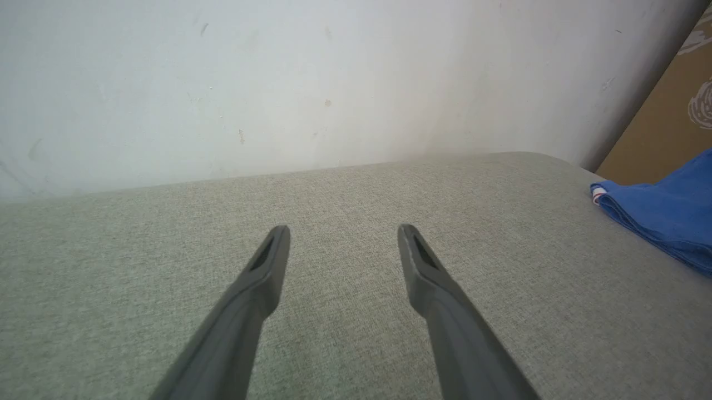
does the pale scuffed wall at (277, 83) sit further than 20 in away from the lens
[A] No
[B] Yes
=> [A] No
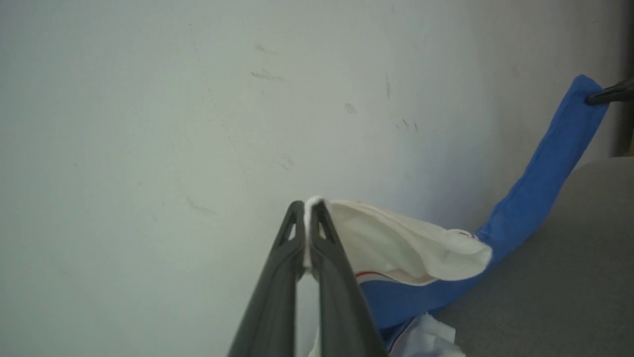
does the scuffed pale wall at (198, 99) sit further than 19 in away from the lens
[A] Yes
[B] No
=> [B] No
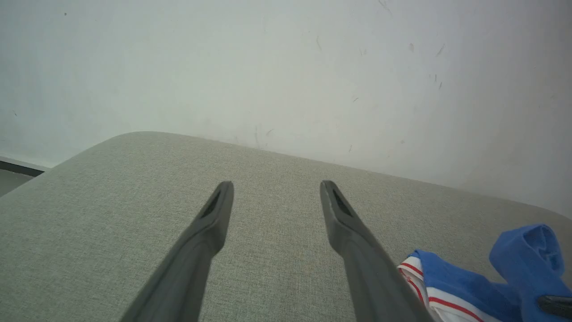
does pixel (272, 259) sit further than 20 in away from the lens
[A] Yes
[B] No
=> [B] No
